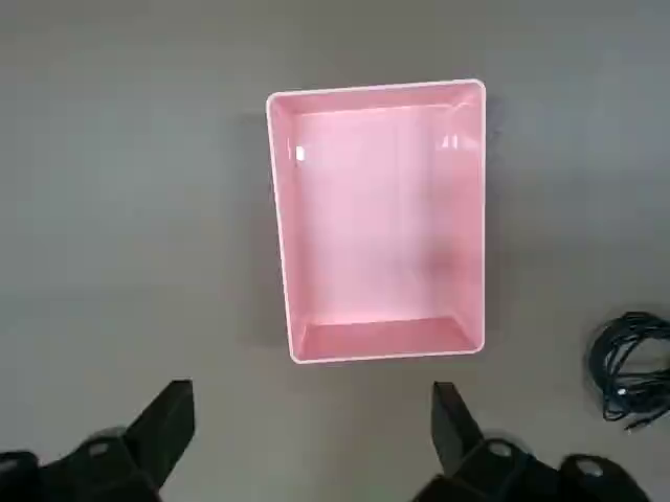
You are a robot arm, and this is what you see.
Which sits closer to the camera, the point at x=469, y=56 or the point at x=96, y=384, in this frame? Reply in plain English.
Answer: Closer: the point at x=469, y=56
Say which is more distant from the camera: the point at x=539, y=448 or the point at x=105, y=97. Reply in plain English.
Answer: The point at x=539, y=448 lies farther out.
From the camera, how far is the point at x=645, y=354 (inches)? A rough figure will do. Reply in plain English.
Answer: Its depth is about 24 inches.
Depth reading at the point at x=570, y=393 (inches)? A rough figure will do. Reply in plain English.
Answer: Its depth is about 24 inches.
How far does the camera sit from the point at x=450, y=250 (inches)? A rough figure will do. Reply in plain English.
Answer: Looks like 23 inches.
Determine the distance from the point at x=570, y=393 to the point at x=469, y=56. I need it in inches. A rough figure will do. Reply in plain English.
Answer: Just about 20 inches.
